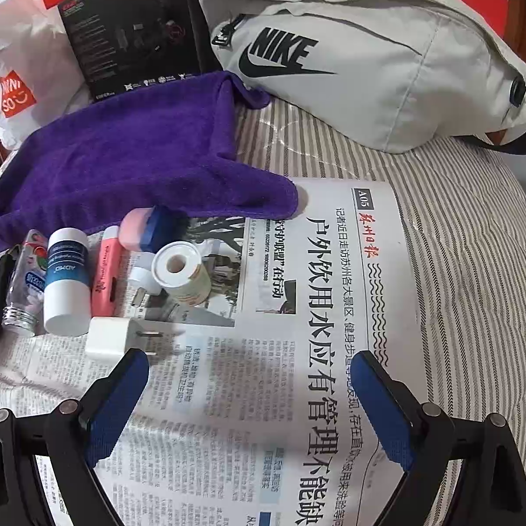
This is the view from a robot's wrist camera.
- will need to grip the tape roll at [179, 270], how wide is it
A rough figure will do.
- Roughly 27mm.
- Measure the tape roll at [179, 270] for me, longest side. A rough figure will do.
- Roughly 39mm.
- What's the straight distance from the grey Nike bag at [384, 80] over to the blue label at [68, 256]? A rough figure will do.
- Roughly 279mm.
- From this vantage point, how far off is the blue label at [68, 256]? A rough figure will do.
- Roughly 154mm.
